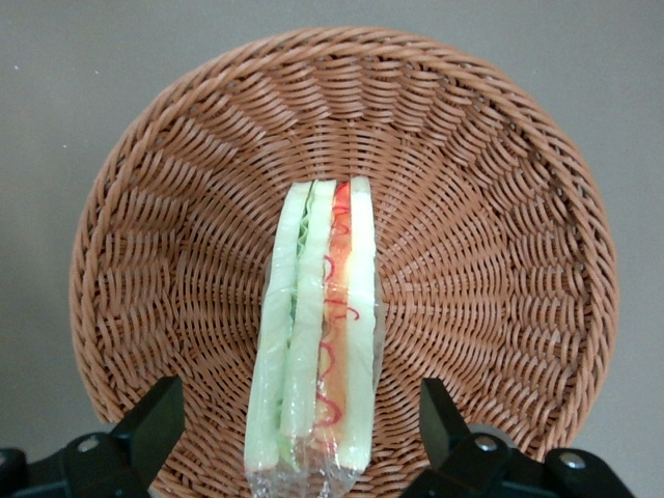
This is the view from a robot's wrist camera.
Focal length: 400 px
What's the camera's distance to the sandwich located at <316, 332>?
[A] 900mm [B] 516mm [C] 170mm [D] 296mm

[C]

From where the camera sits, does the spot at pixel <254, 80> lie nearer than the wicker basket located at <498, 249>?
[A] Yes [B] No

[A]

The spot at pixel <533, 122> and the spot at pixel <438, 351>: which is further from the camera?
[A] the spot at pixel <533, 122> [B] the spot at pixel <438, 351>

[B]

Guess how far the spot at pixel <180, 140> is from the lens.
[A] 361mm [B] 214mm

[B]

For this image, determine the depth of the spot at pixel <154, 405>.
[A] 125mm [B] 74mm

[A]

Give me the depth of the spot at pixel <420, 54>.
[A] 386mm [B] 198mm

[B]

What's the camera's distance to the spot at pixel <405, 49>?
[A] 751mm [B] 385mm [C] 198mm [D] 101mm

[C]

